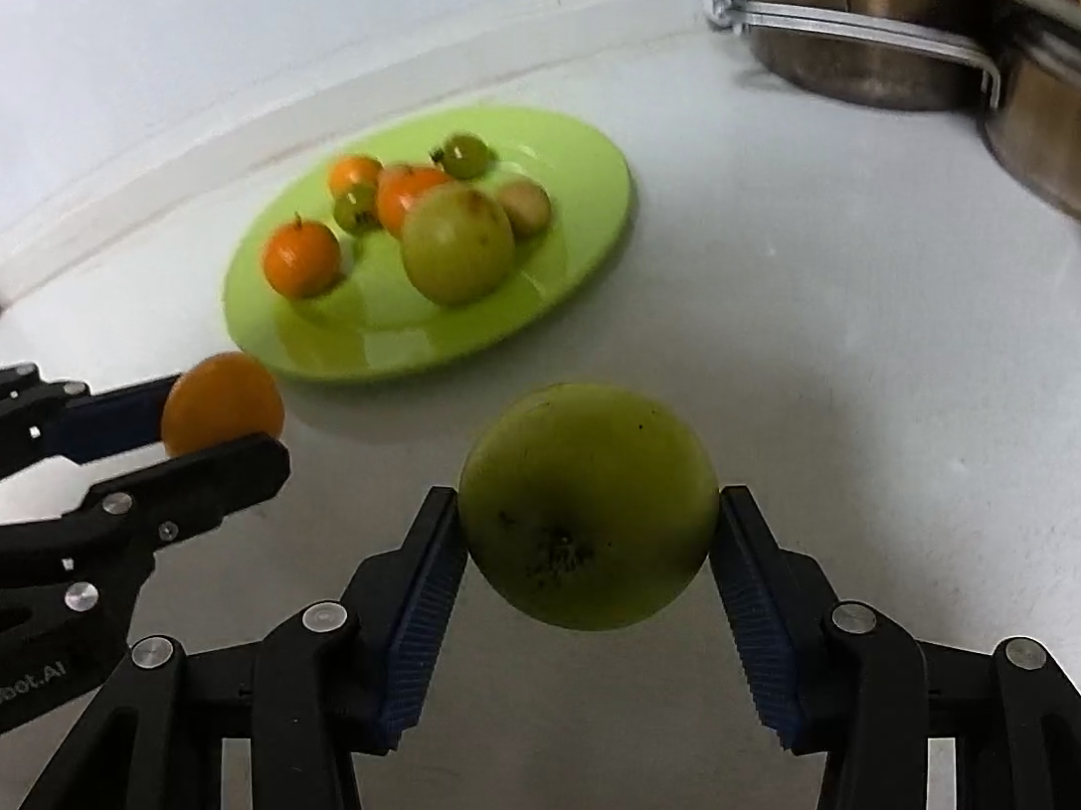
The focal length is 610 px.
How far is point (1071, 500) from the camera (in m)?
0.161
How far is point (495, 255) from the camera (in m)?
0.243
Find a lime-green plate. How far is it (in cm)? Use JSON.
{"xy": [366, 330], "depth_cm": 26.0}
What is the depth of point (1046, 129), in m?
0.248
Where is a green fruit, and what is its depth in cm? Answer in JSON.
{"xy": [587, 496], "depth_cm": 9.9}
